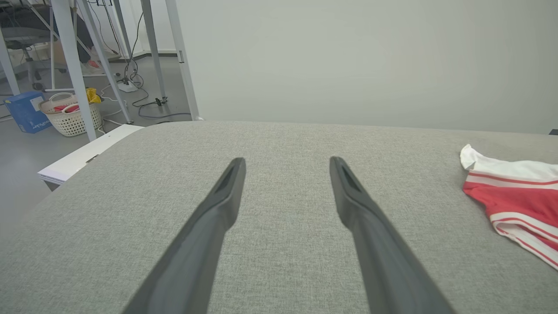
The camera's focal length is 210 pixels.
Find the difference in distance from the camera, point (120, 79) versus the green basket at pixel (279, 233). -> Not in view.
What distance separates point (75, 154) from the camera? -> Approx. 26.6 inches.
is there a laundry basket here
Reply YES or NO. -> YES.
Estimate how far from the lens point (86, 276) is. -> Approx. 7.2 inches.
